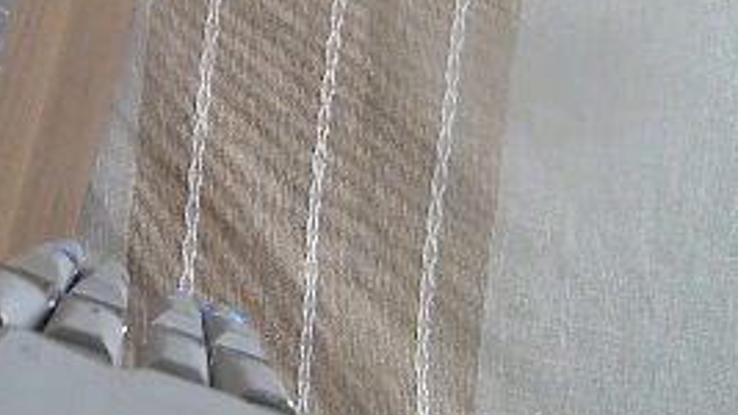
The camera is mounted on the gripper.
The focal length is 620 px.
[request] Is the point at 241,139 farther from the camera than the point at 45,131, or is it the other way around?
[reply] point at 241,139
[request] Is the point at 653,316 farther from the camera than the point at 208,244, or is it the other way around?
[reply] point at 653,316
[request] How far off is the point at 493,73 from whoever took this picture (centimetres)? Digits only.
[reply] 57.2
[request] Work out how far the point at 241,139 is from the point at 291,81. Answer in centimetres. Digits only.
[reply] 6.3
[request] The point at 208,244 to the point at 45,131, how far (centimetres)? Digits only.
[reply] 19.9
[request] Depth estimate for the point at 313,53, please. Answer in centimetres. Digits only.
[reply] 53.6
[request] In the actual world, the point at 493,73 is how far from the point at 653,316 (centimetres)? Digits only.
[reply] 24.1
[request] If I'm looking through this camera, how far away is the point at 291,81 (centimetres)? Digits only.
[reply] 53.1
